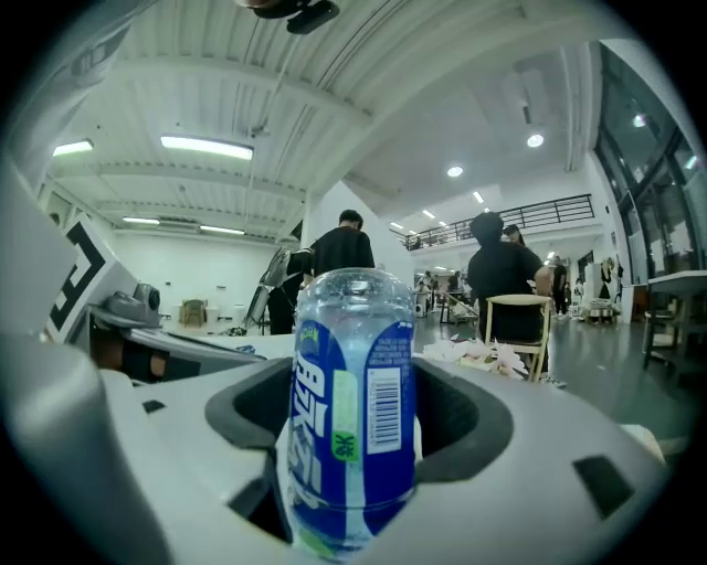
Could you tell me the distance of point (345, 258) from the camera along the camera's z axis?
46.28 inches

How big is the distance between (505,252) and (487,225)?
0.645ft

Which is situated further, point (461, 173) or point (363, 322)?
point (461, 173)

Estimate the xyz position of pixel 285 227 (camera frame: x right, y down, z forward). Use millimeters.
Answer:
(-1720, -1349, 4070)

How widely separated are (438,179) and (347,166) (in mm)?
5661

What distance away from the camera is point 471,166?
451.9 cm

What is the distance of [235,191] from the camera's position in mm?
2633

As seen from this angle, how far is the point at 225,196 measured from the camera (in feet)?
9.09

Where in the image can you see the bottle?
(354, 420)

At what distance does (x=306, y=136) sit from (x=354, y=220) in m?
1.37

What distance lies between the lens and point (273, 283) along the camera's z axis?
1446mm

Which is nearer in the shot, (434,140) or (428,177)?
(434,140)

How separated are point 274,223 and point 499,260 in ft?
15.18

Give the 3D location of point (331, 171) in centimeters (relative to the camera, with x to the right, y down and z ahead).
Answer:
(-26.9, -147.8, 203.8)

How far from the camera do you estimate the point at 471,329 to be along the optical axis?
2.81 m

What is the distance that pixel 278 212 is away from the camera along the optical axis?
144.78 inches

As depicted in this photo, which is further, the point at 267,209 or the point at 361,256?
the point at 267,209

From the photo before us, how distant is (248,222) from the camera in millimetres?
3679
